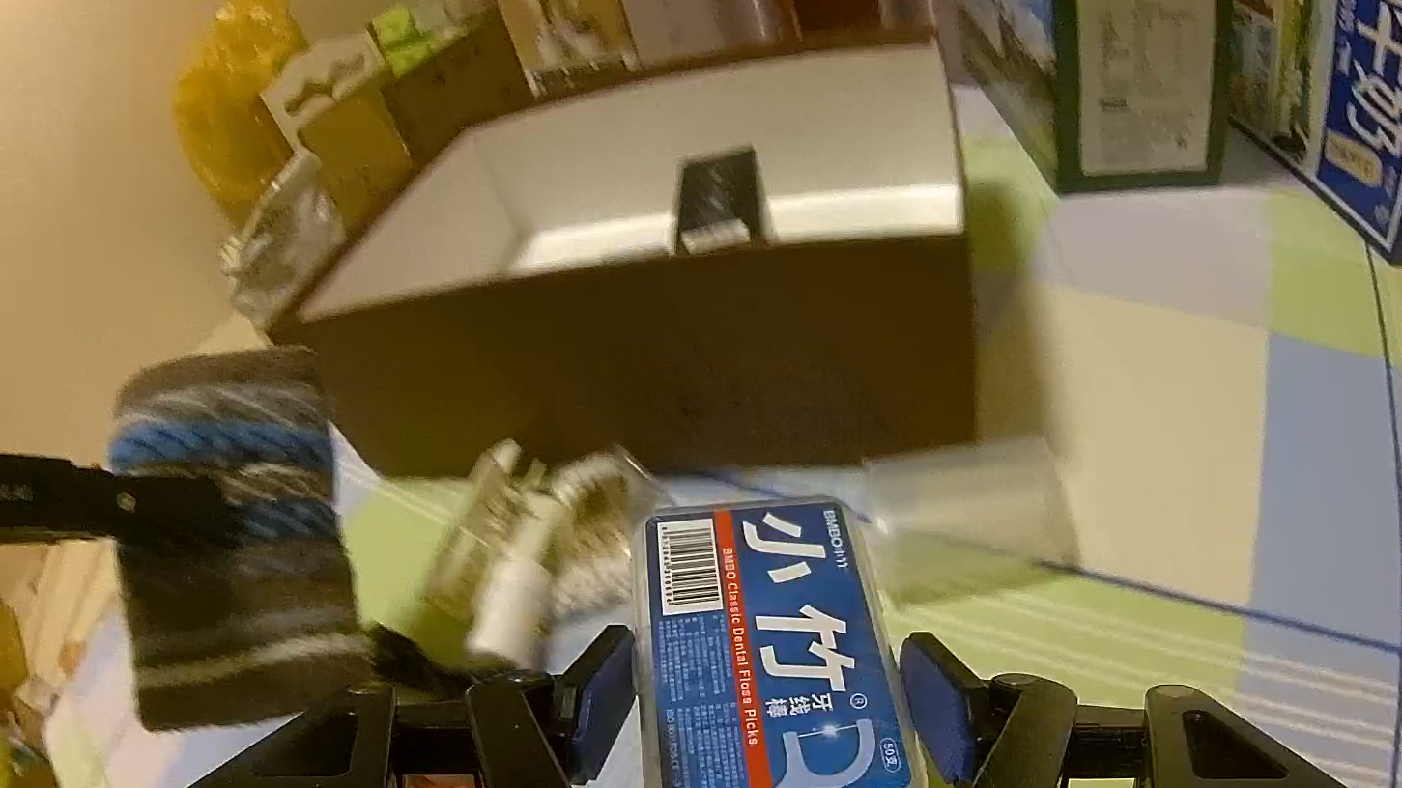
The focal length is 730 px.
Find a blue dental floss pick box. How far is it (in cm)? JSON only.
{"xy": [773, 704], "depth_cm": 12.4}
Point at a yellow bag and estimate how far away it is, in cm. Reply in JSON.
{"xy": [231, 141], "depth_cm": 111.1}
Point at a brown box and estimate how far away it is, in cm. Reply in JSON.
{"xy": [521, 294], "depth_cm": 26.6}
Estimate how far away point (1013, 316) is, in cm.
36.2
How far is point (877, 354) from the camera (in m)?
0.265
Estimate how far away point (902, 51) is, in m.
0.383
